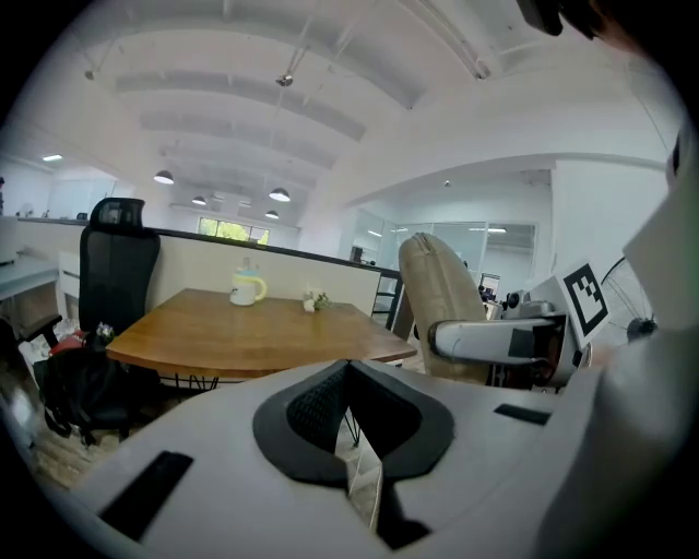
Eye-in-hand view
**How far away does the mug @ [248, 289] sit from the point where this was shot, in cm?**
around 67.0 cm

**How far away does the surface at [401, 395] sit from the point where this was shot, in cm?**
around 6.2 cm

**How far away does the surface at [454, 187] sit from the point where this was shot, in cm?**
around 278.1 cm

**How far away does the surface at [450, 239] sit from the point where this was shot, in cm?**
around 320.1 cm

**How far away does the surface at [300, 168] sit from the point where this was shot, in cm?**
around 411.5 cm

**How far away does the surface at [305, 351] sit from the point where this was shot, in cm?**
around 46.7 cm

